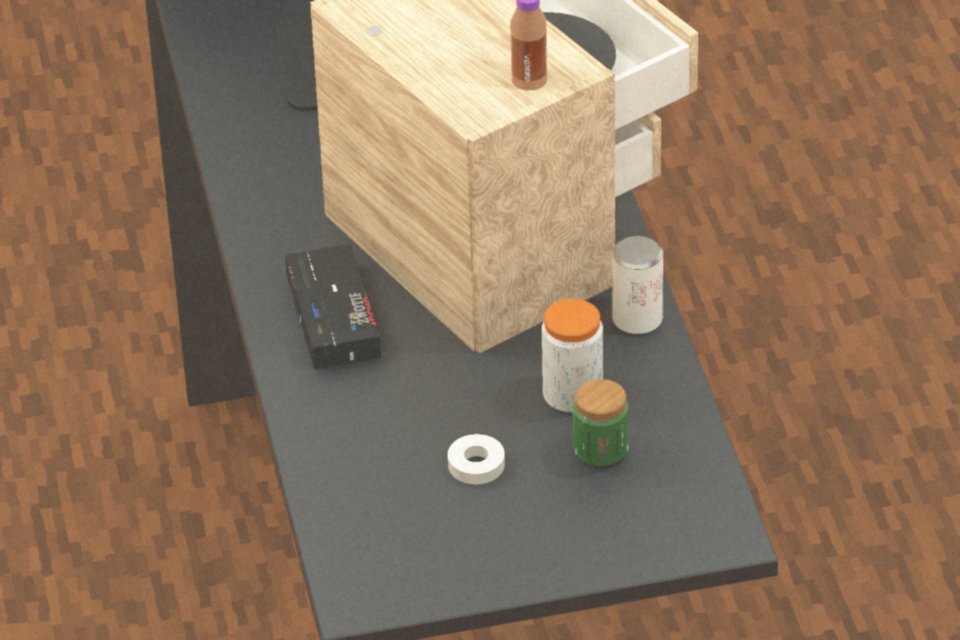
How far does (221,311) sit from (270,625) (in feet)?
1.838

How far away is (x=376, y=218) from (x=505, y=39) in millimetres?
332

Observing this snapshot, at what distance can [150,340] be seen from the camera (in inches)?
246.44

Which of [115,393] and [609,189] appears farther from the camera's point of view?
[115,393]

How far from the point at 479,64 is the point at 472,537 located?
24.28 inches

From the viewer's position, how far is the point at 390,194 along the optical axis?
4.907 m

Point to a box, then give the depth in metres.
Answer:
(332,306), 4.908 metres

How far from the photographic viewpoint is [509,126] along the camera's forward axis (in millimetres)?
4678

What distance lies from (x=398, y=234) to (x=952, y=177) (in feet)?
6.084

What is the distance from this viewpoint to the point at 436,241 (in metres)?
4.849

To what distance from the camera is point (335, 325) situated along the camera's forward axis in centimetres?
488.0

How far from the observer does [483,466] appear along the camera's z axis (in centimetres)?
470.2

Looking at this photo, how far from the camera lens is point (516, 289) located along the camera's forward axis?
4.864m

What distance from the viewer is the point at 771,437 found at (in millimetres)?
6045

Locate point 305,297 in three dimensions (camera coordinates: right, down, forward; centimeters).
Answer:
(-23.2, -3.0, 492.3)

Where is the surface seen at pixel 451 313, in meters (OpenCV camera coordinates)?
(-0.038, -0.009, 4.902)

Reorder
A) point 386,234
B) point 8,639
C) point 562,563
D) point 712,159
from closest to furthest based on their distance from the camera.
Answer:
point 562,563 < point 386,234 < point 8,639 < point 712,159

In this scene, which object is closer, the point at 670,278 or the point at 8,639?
the point at 8,639
